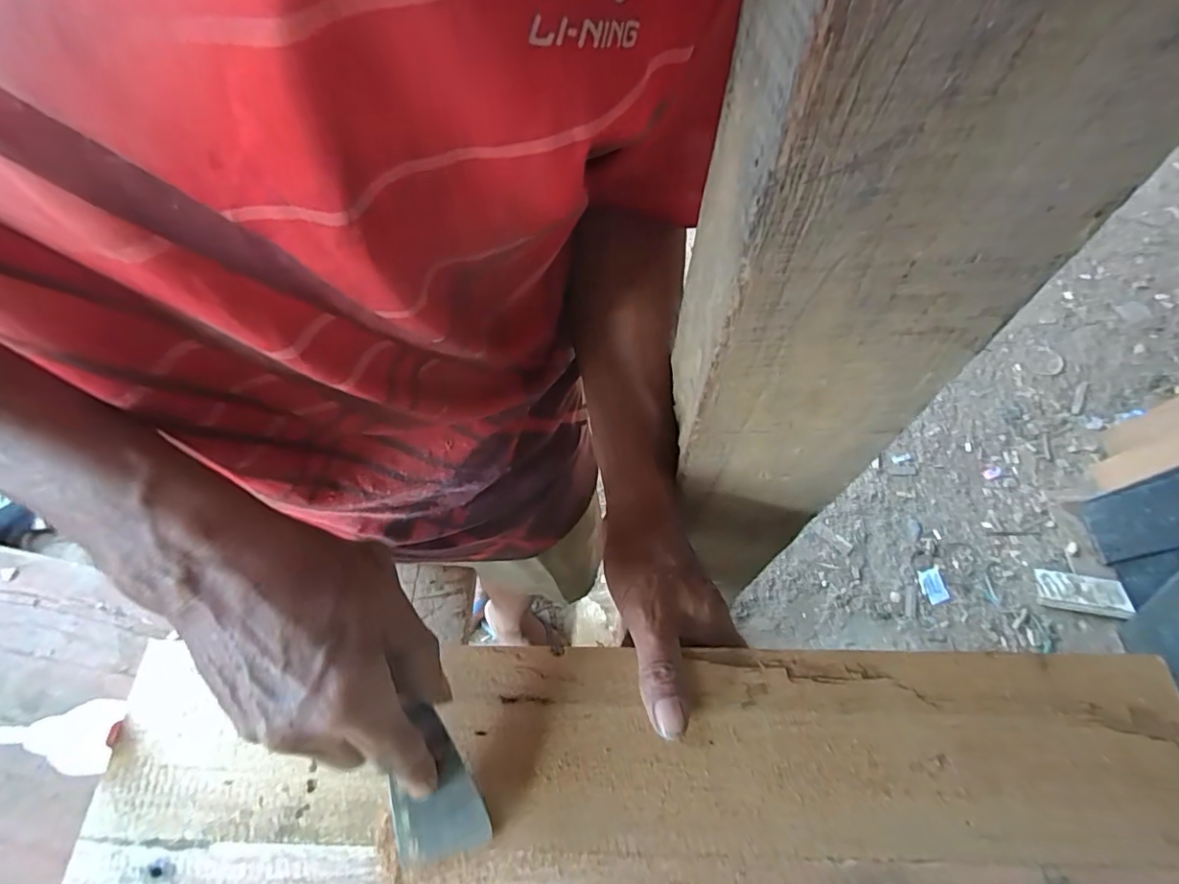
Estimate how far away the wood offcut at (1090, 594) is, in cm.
117.0
